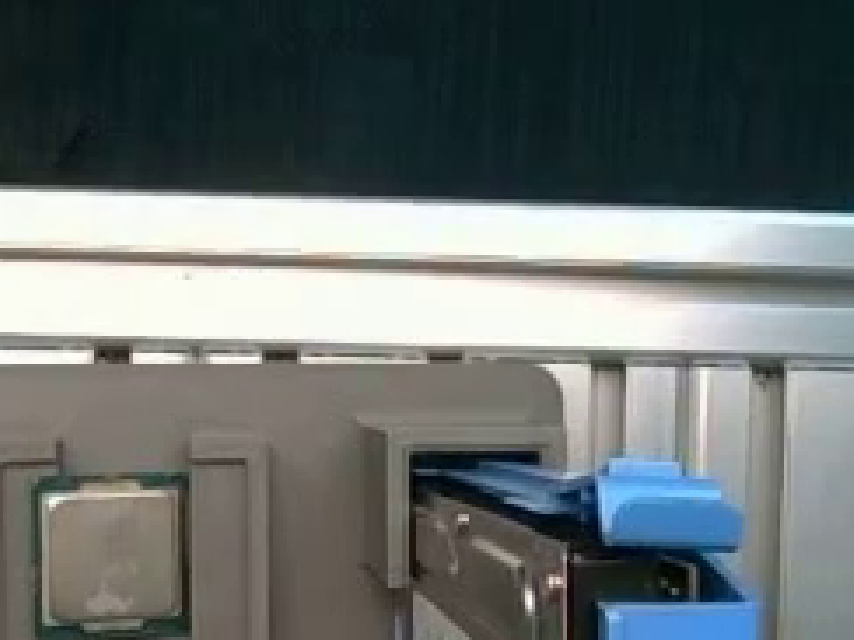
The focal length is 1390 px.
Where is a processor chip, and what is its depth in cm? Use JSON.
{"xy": [110, 533], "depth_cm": 31.3}
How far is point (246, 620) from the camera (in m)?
0.316
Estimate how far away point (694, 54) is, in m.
1.168
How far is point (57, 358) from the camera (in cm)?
32.8
